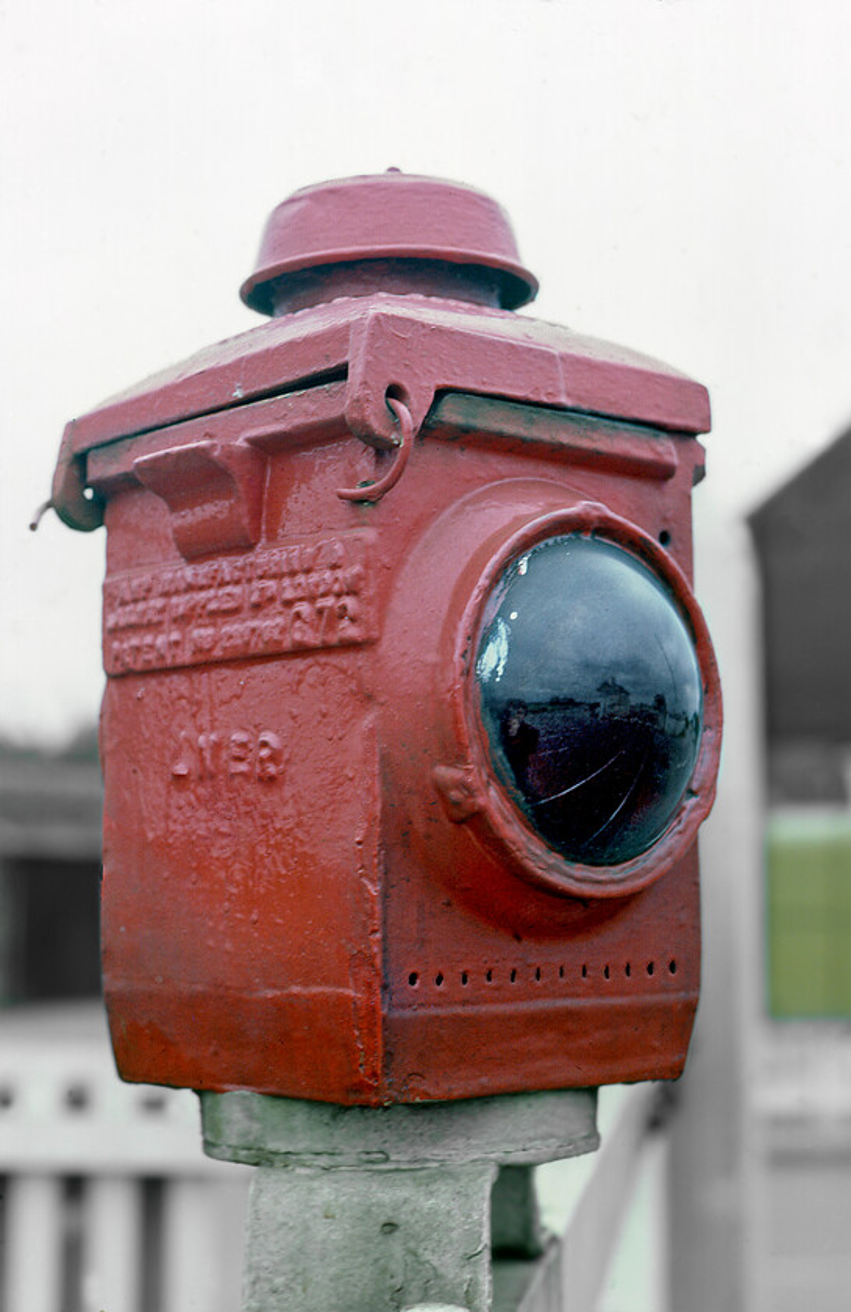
**Can you tell how far the lamp lens is from the camera, in inches? Reply in plain English.**
Somewhere near 35.4 inches.

**How far does the lamp lens extend at its longest, in inches? Reply in plain English.**
Roughly 5.3 inches.

